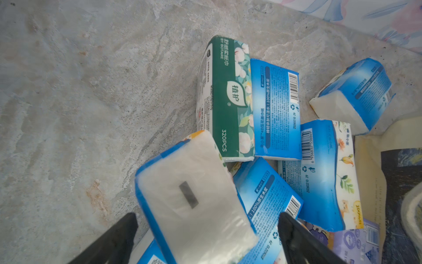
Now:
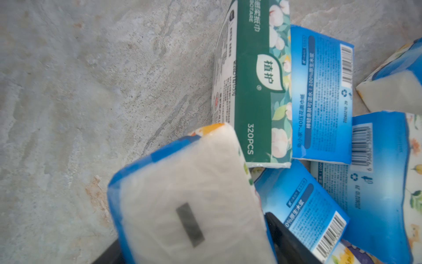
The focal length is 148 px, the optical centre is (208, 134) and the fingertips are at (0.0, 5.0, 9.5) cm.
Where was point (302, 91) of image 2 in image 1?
[262, 106]
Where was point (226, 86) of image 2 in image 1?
[206, 103]
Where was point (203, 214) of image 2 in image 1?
[196, 187]
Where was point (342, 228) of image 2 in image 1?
[298, 208]
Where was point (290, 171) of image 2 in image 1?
[256, 166]
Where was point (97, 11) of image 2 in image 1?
[99, 43]
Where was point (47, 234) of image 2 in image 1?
[49, 235]
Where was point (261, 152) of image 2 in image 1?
[232, 150]
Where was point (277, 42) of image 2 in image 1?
[241, 72]
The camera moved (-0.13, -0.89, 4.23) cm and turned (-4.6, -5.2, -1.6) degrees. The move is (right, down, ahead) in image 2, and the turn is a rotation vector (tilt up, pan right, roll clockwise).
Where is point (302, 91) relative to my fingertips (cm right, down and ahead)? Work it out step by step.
In image 1: (262, 106)
Lens distortion: small
With the camera's turn undone = (262, 106) rotated by (4.6, 5.2, 1.6) degrees = (280, 94)
Shift in x = 280 - 302 = -22 px
Pixels from centre = 280 - 208 = 72 px
Depth = (focal length * move right - pixels from centre * move ahead) / shift = (148 * (-0.13) - 72 * 4.23) / (-22) = (-19.24 - 304.56) / (-22) = -323.8 / (-22) = 14.7 cm
Right of the camera: about 9.4 cm
Down from the camera: about -4.0 cm
Offset = (right, down, depth) - fingertips = (9.4, -4.0, 14.7) - (0.0, 5.0, 9.5) = (9.4, -9.0, 5.2) cm
Would the fingertips close on that exact spot? no
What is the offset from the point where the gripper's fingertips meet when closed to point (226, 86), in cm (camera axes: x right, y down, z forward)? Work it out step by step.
In image 1: (206, 103)
Lens distortion: small
With the camera's turn undone = (206, 103) rotated by (4.6, 5.2, 1.6) degrees = (221, 90)
Shift in x = 221 - 226 = -5 px, too small to triangulate
Estimated depth: about 12.9 cm
Right of the camera: about 1.6 cm
Down from the camera: about -3.9 cm
Offset = (right, down, depth) - fingertips = (1.6, -3.9, 12.9) - (0.0, 5.0, 9.5) = (1.6, -8.9, 3.4) cm
Would the fingertips close on that exact spot? no
